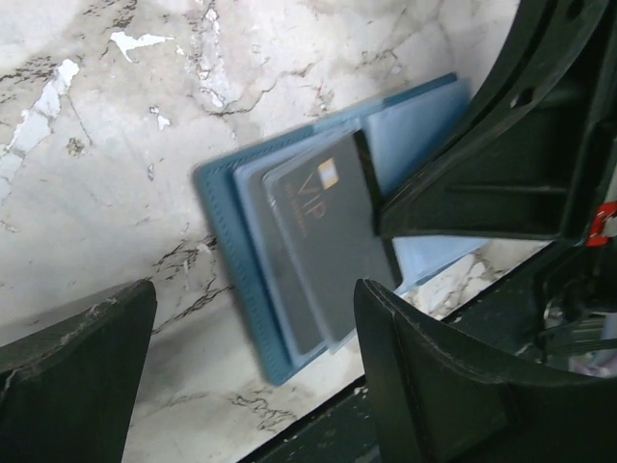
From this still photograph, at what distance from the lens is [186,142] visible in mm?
151

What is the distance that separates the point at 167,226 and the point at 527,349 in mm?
310

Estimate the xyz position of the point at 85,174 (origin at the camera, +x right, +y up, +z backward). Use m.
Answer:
(-0.073, 0.019, -0.131)

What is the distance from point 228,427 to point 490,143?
0.167 m

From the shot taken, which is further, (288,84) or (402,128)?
(402,128)

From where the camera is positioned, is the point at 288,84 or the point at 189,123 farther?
the point at 288,84

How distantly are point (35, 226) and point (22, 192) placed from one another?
0.011 metres

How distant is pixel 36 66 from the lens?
0.119m

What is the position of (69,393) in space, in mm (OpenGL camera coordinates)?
(-49, -33, -81)

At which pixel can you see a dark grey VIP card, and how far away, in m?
(331, 241), 0.192 m

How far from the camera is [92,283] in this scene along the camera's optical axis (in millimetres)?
136

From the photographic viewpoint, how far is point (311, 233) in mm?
185

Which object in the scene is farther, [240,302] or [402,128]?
[402,128]

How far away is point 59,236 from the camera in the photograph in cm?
12.8

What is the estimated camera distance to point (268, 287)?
0.176 meters

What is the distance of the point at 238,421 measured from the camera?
0.180 meters

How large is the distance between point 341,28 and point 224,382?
16.4cm

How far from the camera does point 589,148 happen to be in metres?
0.174
